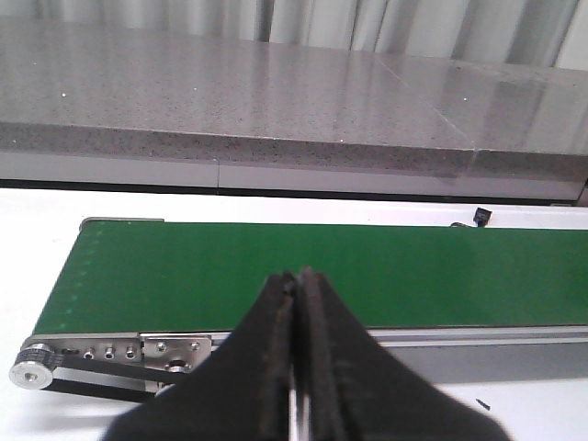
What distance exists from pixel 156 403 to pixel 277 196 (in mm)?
616

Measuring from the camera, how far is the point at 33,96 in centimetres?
64.5

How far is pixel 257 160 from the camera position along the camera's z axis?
0.633 metres

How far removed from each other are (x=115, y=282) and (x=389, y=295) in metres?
0.237

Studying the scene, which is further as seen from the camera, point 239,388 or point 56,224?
point 56,224

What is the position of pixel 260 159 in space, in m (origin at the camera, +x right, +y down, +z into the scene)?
(-0.048, -0.057, 0.633)

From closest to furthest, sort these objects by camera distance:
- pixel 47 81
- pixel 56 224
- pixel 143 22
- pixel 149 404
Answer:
pixel 149 404
pixel 56 224
pixel 47 81
pixel 143 22

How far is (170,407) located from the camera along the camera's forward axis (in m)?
0.061

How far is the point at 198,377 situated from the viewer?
2.74 inches

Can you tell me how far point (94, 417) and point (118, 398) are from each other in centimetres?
3.4

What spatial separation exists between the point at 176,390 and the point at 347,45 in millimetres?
1247

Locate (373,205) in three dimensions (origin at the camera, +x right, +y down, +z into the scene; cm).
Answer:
(11.9, 0.8, 68.0)

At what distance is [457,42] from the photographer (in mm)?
1292

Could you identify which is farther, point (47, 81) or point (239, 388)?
point (47, 81)

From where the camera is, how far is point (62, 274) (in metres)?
0.385

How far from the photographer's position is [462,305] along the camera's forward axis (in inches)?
15.84

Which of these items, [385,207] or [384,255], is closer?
[384,255]

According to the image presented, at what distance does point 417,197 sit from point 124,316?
0.495m

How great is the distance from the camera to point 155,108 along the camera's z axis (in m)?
0.662

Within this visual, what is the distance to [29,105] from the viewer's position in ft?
2.024

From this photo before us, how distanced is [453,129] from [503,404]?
450mm

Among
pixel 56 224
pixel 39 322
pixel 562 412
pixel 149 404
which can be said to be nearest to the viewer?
pixel 149 404

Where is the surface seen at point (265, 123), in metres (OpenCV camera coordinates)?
(-0.044, -0.113, 0.663)
